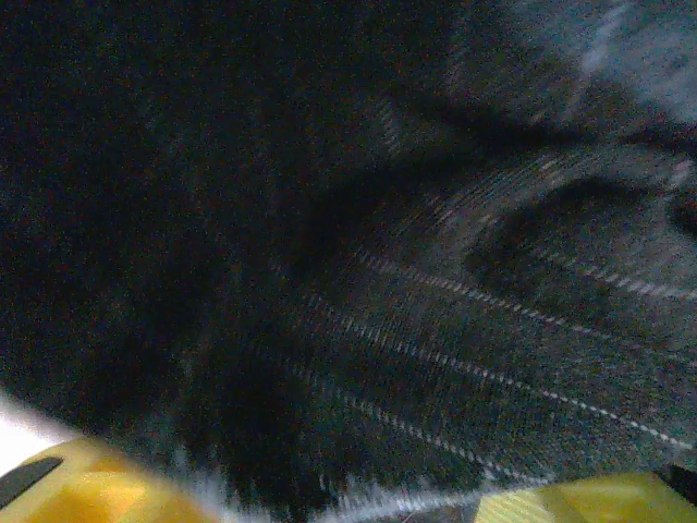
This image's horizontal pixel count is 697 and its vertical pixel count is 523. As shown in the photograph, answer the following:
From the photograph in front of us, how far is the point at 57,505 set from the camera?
0.057 meters

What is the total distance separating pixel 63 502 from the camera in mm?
58

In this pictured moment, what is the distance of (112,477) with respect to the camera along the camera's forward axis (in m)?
0.062

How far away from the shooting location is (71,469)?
0.062m

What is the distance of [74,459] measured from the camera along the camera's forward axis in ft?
0.211

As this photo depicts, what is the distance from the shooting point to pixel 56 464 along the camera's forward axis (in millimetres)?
63

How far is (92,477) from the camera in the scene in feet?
0.198
